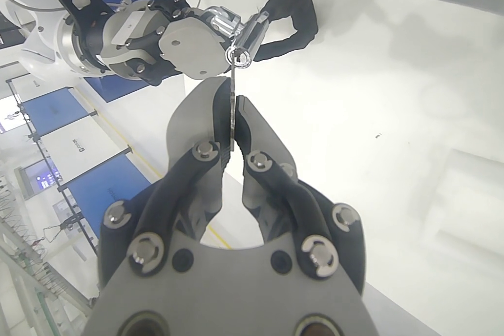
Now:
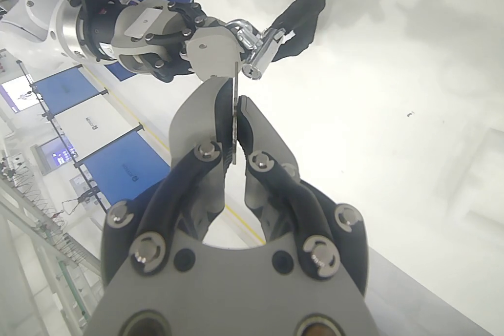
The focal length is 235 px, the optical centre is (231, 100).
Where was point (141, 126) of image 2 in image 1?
[129, 149]
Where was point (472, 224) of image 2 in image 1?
[444, 244]
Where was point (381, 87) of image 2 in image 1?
[350, 110]
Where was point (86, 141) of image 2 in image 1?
[72, 164]
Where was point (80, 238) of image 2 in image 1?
[60, 268]
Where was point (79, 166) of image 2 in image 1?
[63, 190]
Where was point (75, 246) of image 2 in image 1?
[56, 276]
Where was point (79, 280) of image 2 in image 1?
[59, 314]
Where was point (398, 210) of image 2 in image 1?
[377, 232]
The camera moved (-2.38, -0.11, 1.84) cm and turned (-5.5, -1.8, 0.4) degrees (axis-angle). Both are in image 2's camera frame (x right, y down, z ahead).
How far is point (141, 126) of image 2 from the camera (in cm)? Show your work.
Match in image 1: (129, 149)
Lens distortion: small
Without the rotation = (129, 149) rotated by (5.5, 1.8, -0.4) degrees = (139, 126)
Disparity in x = 139 - 141 = -2 px, too small to triangulate
Depth by eye: about 413.0 cm
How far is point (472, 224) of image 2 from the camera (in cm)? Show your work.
Match in image 1: (444, 244)
Lens distortion: too large to triangulate
Depth by eye: about 30.1 cm
